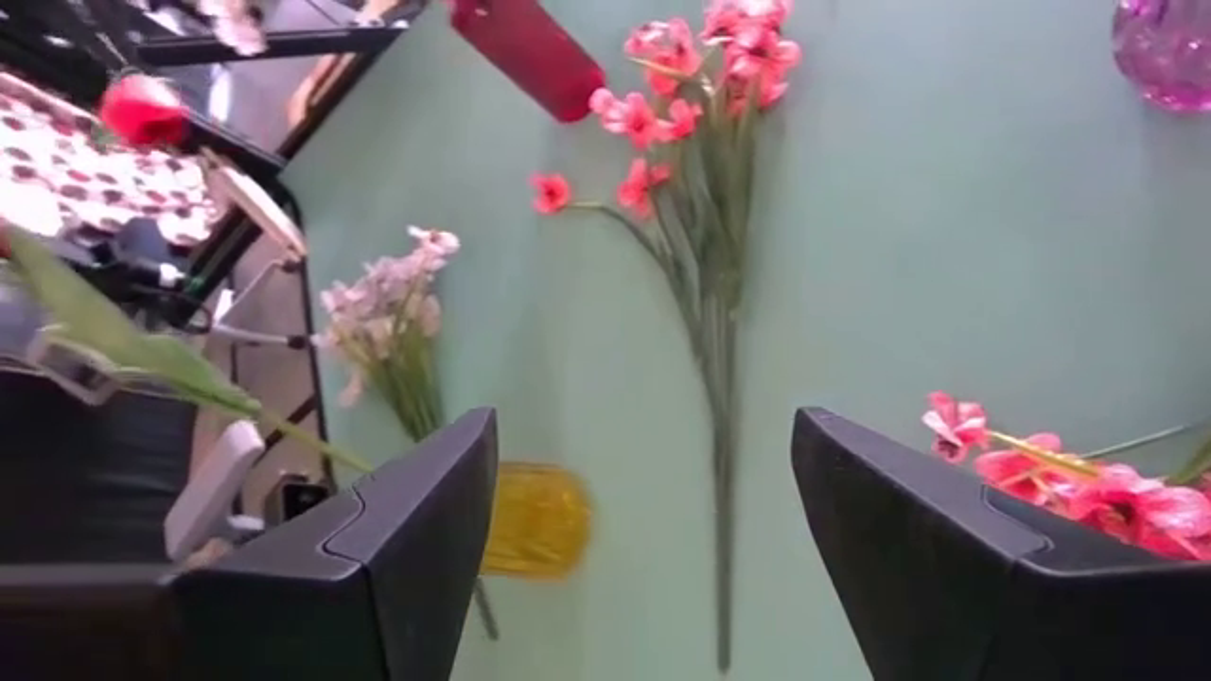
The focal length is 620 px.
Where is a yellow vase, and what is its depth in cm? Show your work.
Position in the image: (540, 513)
Edges: (532, 577), (544, 466)
Size in the image = √((544 - 532)² + (577 - 466)²) = 112 px
Real size ≈ 6.2 cm
Distance from the camera = focal length · real size / size in the image = 620 · 6.2 / 112 = 34.3 cm
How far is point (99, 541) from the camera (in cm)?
210.3
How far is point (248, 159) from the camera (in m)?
0.68
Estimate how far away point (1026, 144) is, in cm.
27.9
